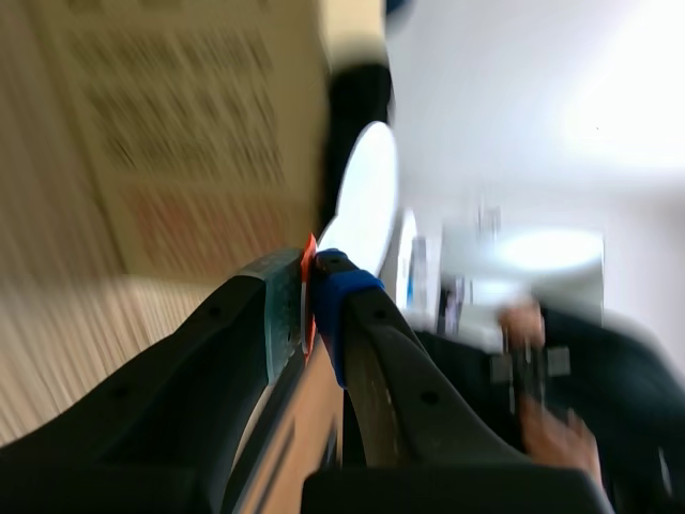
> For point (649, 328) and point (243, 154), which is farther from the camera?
Point (649, 328).
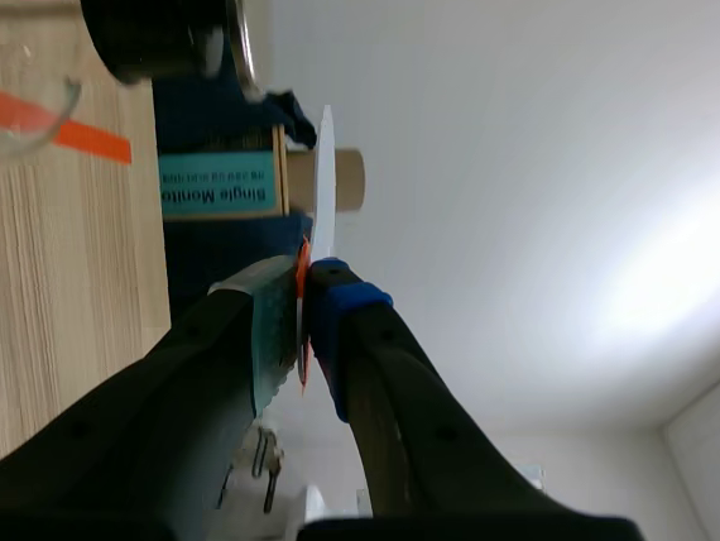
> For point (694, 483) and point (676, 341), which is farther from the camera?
Point (694, 483).
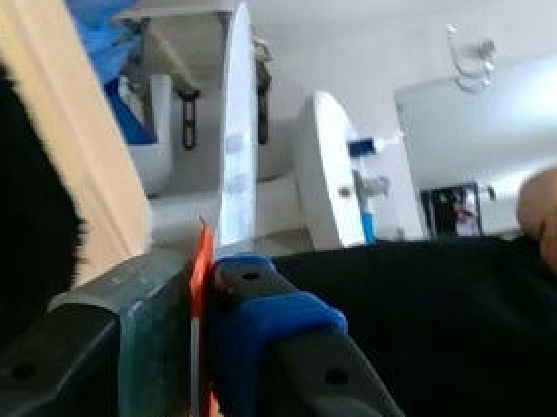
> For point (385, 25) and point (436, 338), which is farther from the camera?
Point (385, 25).
